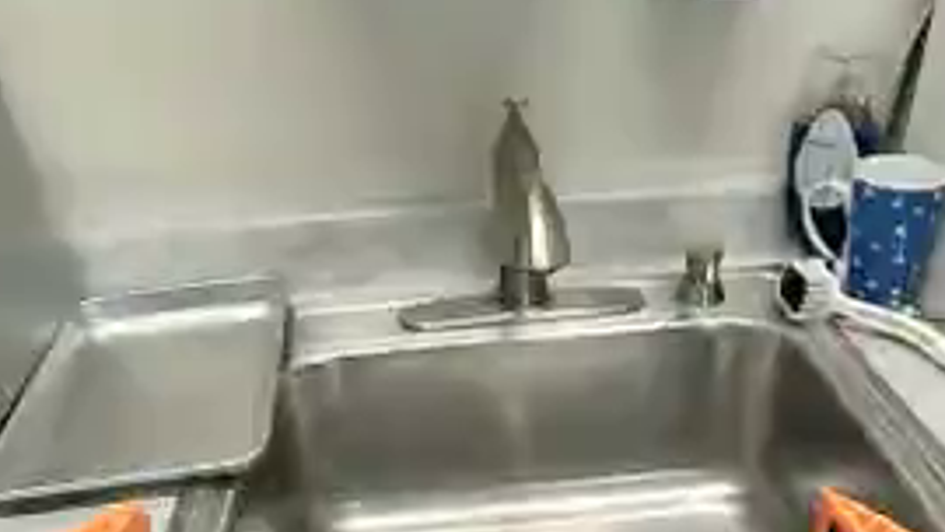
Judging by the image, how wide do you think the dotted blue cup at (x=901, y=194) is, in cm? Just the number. 7.8
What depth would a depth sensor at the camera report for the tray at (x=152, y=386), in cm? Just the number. 80.2
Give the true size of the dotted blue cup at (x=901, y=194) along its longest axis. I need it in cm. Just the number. 14.2
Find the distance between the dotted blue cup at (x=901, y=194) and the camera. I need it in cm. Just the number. 76.4
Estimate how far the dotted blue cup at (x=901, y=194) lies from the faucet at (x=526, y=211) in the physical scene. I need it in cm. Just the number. 34.5
